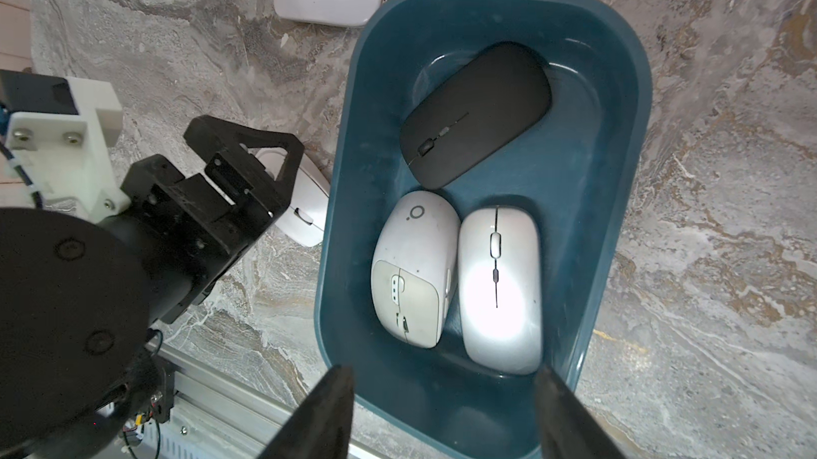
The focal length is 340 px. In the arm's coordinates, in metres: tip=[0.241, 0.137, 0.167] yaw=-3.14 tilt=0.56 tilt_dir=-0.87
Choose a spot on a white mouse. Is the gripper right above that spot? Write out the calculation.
White mouse: pixel (414, 258)
Where the gripper would land: (522, 263)
Offset right in the picture ≈ -0.070 m
Offset up in the picture ≈ 0.000 m
Picture right, in the arm's axes = (cos(yaw), sin(yaw)) = (cos(-3.14), sin(-3.14)) = (-1.000, -0.002)
Picture up, in the arm's axes = (-sin(yaw), cos(yaw)) = (0.002, -1.000)
Move = offset right × picture right + offset up × picture up = -0.070 × (-1.000, -0.002) + 0.000 × (0.002, -1.000) = (0.070, 0.000) m
Goal = tip + move = (0.241, 0.137) + (0.070, 0.000) = (0.311, 0.137) m
Distance to move = √(0.070² + 0.000²) = 0.070 m
Lined up (within 0.02 m)? 0.070 ≥ 0.02, so no
